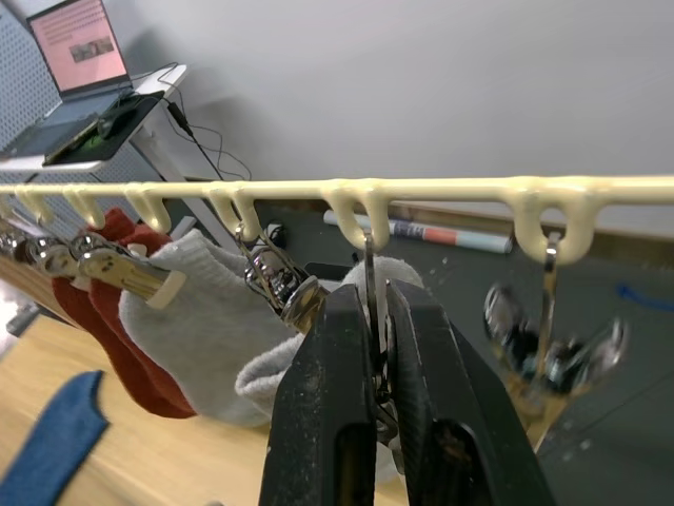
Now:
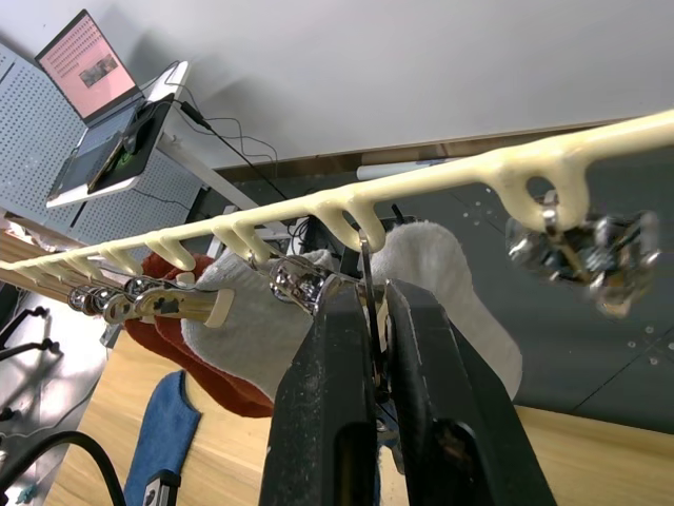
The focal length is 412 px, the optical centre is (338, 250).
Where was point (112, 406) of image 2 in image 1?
[4, 398]
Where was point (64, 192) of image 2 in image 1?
[17, 158]
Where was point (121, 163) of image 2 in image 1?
[89, 145]
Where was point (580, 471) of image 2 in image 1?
out of view
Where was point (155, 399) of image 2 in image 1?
[58, 397]
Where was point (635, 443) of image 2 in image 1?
out of view
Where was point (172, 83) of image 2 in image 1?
[165, 82]
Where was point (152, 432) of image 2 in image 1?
[44, 435]
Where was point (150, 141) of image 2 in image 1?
[126, 131]
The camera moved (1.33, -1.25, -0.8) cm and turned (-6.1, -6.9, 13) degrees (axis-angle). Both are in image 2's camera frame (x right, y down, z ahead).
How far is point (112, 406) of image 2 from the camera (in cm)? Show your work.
Match in image 1: (4, 398)
Lens distortion: small
Without the rotation = (4, 398) rotated by (6.1, 6.9, -13) degrees = (121, 398)
Shift in x = 121 - 112 = 9 px, too small to triangulate
Estimated depth ≈ 55.8 cm
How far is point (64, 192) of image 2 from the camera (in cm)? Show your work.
Match in image 1: (17, 158)
Lens distortion: small
Without the rotation = (17, 158) rotated by (6.1, 6.9, -13) degrees = (69, 186)
Shift in y = 186 - 192 = -6 px, too small to triangulate
Estimated depth ≈ 116.8 cm
